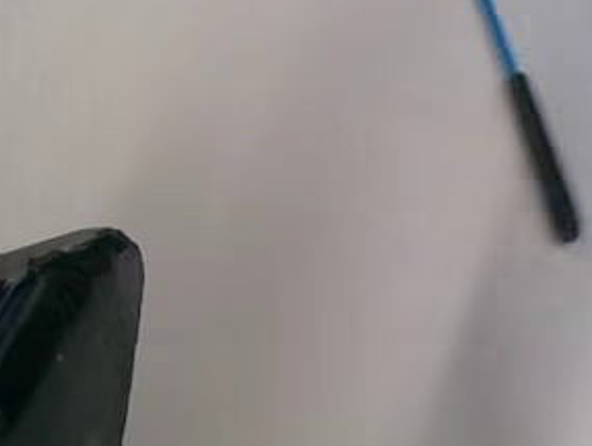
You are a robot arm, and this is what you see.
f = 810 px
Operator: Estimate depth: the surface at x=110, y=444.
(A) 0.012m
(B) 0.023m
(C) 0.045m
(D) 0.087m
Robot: (D) 0.087m
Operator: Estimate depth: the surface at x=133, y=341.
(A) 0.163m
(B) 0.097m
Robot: (B) 0.097m
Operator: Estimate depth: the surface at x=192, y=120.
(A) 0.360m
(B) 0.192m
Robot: (B) 0.192m
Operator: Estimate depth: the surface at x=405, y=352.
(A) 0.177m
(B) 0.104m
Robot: (A) 0.177m
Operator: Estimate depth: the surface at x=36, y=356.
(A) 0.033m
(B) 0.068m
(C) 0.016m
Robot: (B) 0.068m
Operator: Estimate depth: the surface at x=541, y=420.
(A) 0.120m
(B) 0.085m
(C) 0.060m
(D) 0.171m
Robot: (D) 0.171m
